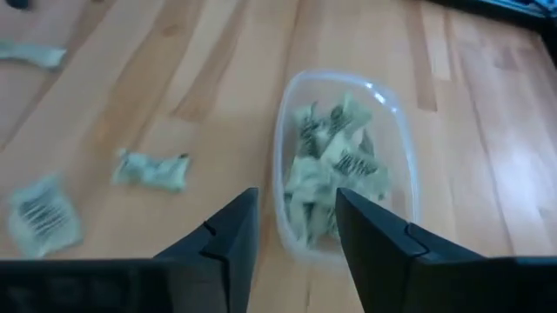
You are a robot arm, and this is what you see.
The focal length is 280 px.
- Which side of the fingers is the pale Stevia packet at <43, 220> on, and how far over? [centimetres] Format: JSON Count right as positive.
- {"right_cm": -15.8}
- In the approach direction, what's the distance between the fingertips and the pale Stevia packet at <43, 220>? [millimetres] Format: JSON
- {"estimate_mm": 56}
